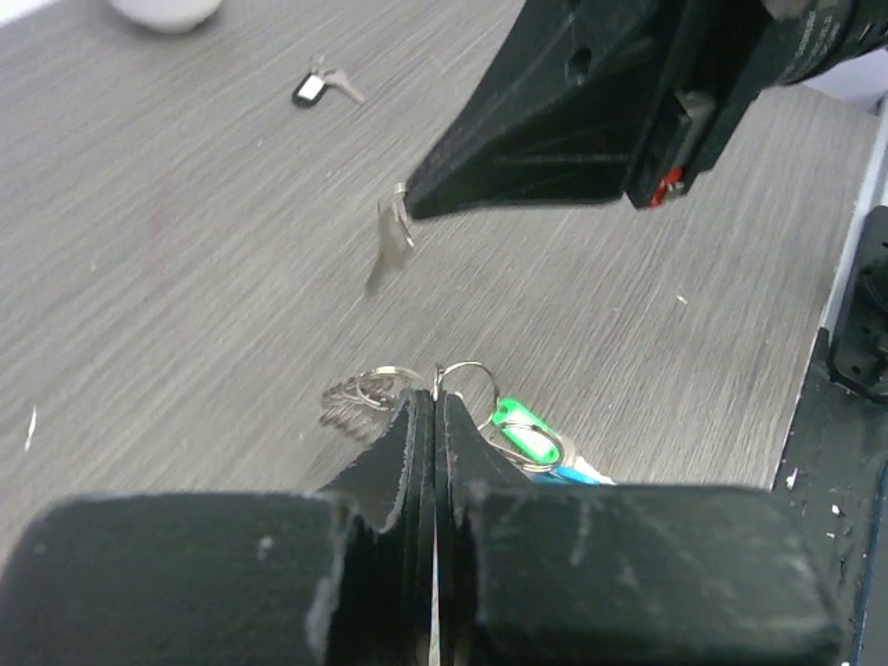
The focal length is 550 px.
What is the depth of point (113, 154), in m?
0.404
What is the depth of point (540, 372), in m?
0.351
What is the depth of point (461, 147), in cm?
18.2
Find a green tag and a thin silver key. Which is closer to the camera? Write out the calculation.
Green tag: pixel (534, 444), depth ≈ 32.4 cm
Thin silver key: pixel (337, 79), depth ≈ 47.4 cm
Comparison: 32.4 < 47.4
Answer: green tag
